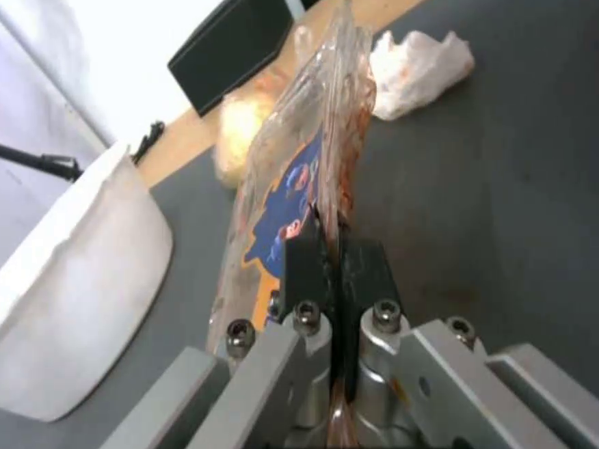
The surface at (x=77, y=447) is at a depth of 0.271 m.
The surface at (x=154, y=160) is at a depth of 0.720 m.
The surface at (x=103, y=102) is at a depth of 0.873 m.
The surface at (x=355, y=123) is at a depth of 0.157 m.
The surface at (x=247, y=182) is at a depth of 0.200 m.
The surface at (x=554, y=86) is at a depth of 0.180 m.
